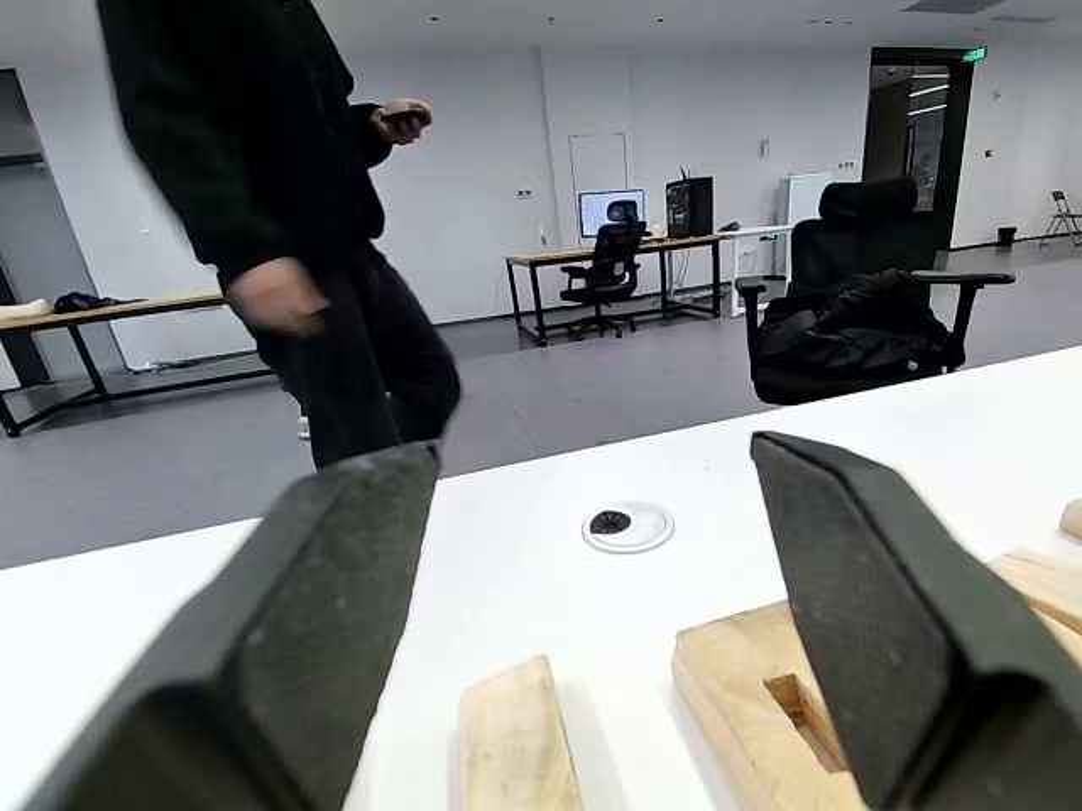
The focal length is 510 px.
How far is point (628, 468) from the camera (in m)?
0.422
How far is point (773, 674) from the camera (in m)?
0.203
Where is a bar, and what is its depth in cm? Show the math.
Pixel: (516, 744)
Opposite edges: (459, 733), (565, 733)
Apparent span = 565 - 459 = 106 px
True span ~ 4.4 cm
Depth = focal length * true span / apparent span = 510 * 4.4 / 106 = 21.2 cm
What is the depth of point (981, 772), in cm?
5.1
